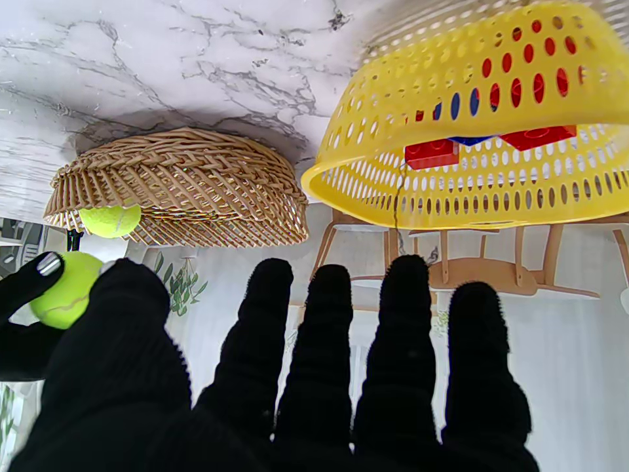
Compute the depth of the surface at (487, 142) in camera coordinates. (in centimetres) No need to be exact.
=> 26 cm or so.
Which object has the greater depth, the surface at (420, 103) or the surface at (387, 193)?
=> The more distant is the surface at (387, 193).
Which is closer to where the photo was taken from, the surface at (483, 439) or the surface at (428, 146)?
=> That's the surface at (483, 439).
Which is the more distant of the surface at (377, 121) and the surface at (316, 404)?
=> The surface at (377, 121).
